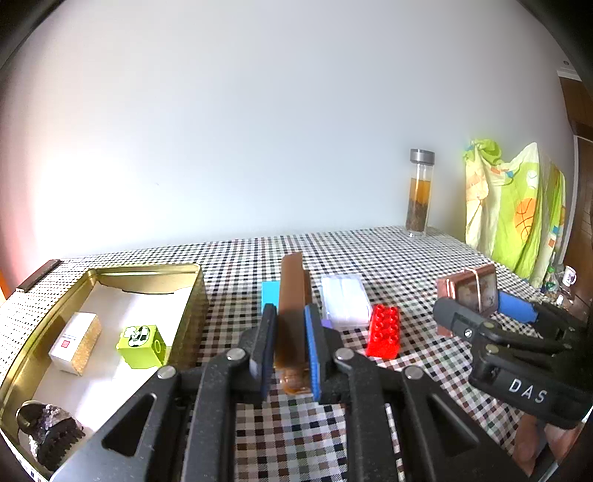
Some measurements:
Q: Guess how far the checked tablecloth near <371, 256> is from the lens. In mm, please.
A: 399 millimeters
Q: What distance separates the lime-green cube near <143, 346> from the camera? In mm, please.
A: 153 millimeters
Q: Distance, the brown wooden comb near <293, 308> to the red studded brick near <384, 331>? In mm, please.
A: 126 millimeters
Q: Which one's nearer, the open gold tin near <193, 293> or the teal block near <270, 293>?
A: the open gold tin
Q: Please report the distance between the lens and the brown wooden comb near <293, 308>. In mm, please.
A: 126 millimeters
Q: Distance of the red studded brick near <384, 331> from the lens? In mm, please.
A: 200 millimeters
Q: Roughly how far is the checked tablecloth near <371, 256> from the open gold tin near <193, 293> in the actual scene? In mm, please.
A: 312 millimeters
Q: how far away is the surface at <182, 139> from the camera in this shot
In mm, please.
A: 379 millimeters
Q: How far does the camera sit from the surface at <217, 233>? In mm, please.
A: 476 millimeters
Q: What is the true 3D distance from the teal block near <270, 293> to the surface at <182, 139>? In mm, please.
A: 362 millimeters
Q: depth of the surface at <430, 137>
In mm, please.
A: 473 millimeters
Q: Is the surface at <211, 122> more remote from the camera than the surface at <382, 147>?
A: no
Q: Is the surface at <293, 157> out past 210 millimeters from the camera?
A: yes
